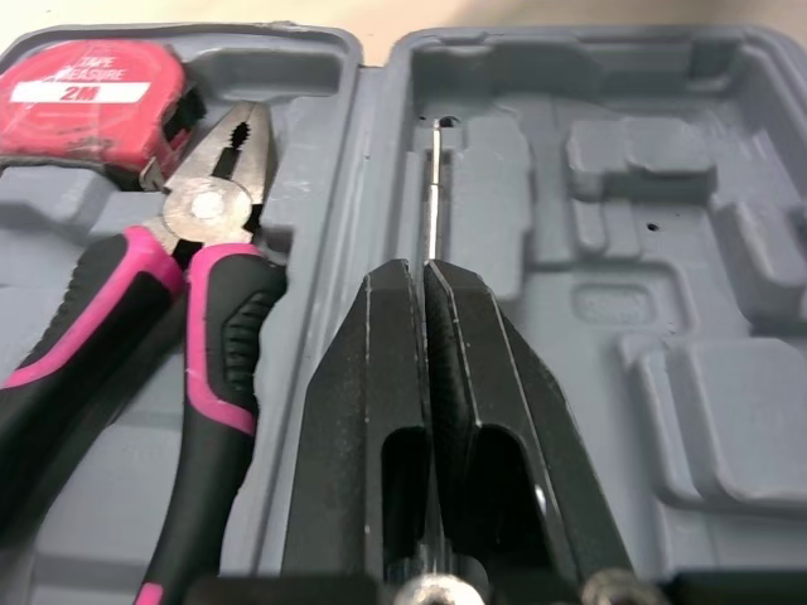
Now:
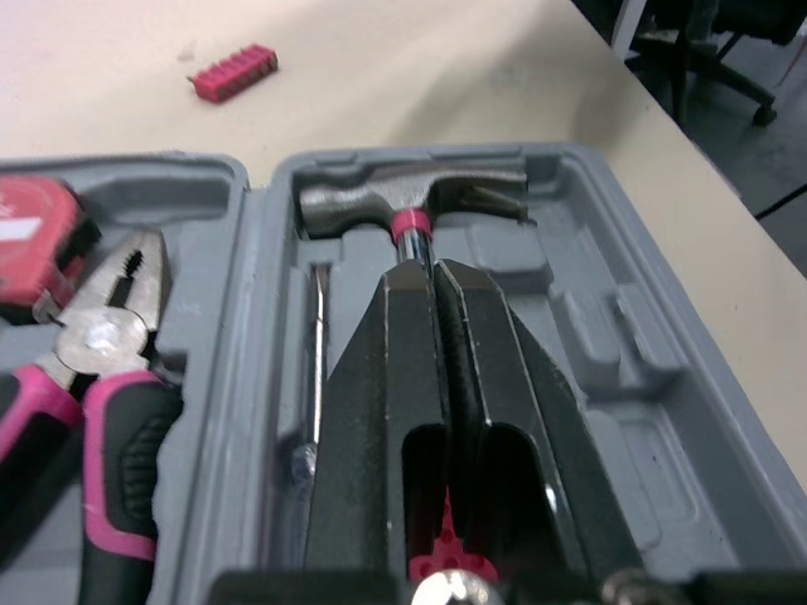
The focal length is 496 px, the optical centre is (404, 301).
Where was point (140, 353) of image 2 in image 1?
[244, 226]
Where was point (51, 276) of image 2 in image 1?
[158, 142]
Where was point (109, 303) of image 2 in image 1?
[214, 173]
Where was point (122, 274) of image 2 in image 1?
[228, 145]
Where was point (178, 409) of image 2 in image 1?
[282, 286]
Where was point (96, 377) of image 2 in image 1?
[200, 245]
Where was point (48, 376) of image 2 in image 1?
[154, 238]
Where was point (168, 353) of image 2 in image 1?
[273, 229]
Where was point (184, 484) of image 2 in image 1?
[287, 362]
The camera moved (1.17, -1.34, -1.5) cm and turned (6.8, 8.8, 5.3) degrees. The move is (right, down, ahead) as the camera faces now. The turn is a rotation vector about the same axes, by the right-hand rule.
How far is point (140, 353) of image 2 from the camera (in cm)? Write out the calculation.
In image 1: (244, 226)
Lens distortion: small
Without the rotation = (244, 226) rotated by (-6.8, -8.8, -5.3) degrees = (153, 302)
Shift in y = 302 − 353 = -51 px
Pixels from centre = 302 − 301 = 1 px
Depth = (focal length × move down − pixels from centre × move ahead) / shift = (496 × (-1.34) − 1 × (-1.5)) / (-51) = (-664.64 − (-1.5)) / (-51) = -663.14 / (-51) = 13.0 cm
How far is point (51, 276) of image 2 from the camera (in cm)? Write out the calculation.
In image 1: (158, 142)
Lens distortion: small
Without the rotation = (158, 142) rotated by (-6.8, -8.8, -5.3) degrees = (51, 221)
Shift in y = 221 − 276 = -55 px
Pixels from centre = 221 − 301 = -80 px
Depth = (focal length × move down − pixels from centre × move ahead) / shift = (496 × (-1.34) − (-80) × (-1.5)) / (-55) = (-664.64 − 120) / (-55) = -784.64 / (-55) = 14.3 cm
